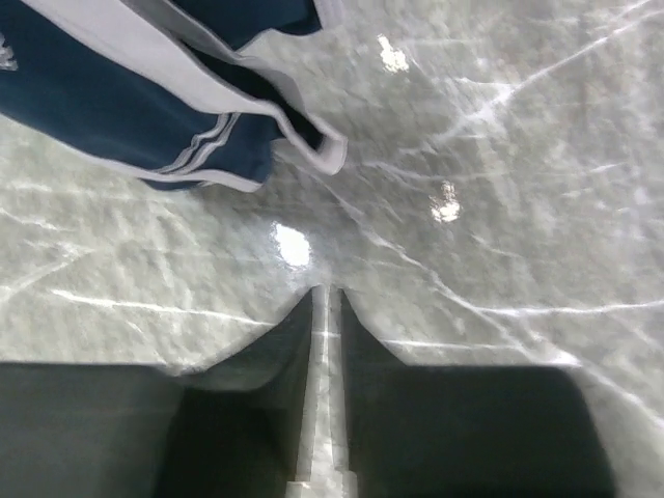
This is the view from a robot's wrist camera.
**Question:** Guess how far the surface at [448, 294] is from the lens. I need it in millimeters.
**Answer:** ~235 mm.

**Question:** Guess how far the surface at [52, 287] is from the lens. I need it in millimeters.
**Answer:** ~312 mm.

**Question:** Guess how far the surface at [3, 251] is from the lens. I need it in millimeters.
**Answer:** ~329 mm.

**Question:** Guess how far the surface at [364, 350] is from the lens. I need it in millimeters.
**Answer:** ~89 mm.

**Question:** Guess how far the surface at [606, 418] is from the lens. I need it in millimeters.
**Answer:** ~31 mm.

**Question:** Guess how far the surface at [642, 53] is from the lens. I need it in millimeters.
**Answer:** ~220 mm.

